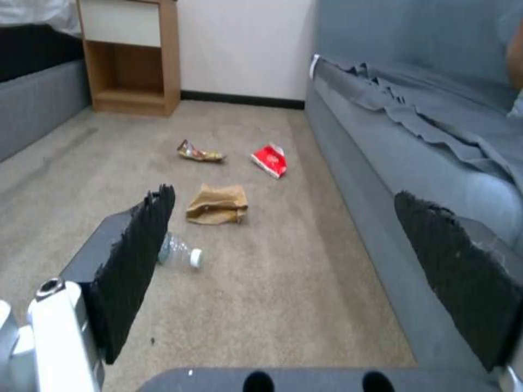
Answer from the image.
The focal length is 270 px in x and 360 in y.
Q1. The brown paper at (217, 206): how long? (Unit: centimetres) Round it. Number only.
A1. 17

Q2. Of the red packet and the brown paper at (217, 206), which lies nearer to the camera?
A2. brown paper

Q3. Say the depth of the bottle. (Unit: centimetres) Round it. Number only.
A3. 64

